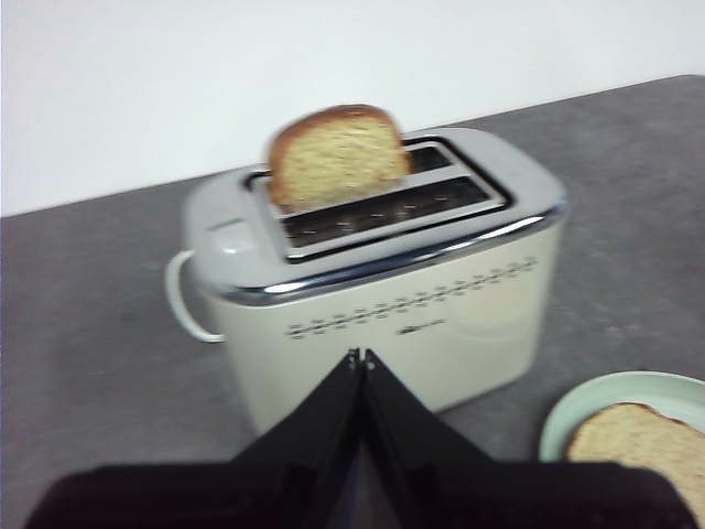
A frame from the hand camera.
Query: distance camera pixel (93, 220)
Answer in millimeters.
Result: 694
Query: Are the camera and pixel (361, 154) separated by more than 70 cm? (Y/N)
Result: N.
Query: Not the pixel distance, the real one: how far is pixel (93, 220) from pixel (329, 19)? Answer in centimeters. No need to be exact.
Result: 43
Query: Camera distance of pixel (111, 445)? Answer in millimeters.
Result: 416
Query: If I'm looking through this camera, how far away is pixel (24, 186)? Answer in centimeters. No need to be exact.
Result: 69
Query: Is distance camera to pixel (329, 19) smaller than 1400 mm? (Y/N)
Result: Y.
